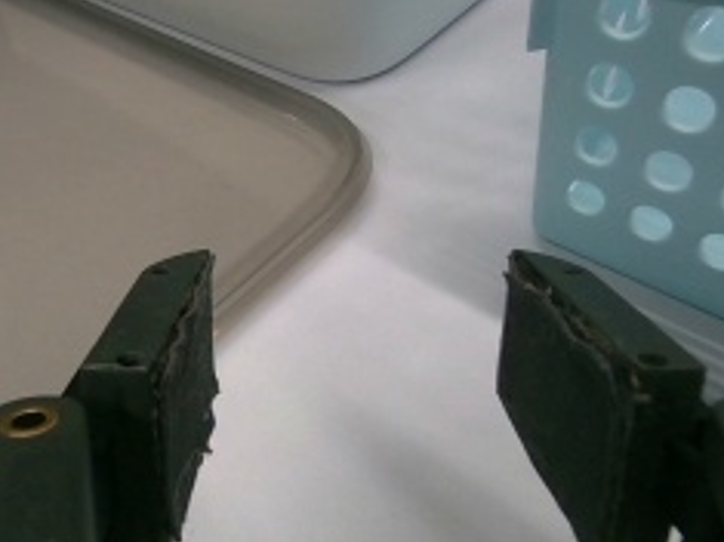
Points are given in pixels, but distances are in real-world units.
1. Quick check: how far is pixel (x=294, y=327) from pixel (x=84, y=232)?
3.0 inches.
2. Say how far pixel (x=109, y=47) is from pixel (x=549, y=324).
9.3 inches.
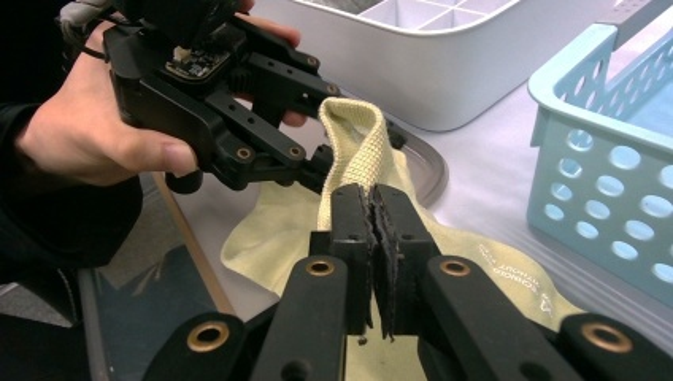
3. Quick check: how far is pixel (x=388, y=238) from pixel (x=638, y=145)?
3.8 inches.
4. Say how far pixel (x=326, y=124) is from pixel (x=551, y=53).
8.7 inches.
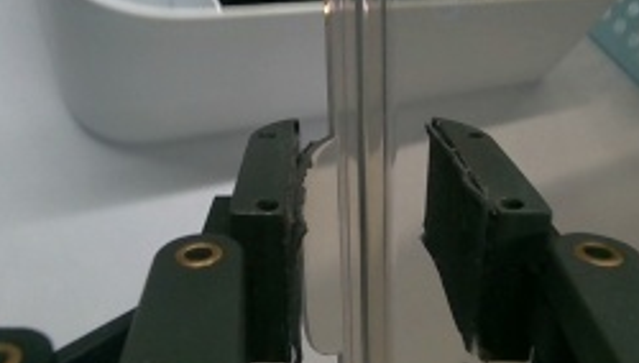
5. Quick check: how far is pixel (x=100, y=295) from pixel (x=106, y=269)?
0.4 inches.
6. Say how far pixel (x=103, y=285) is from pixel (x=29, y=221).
1.5 inches.
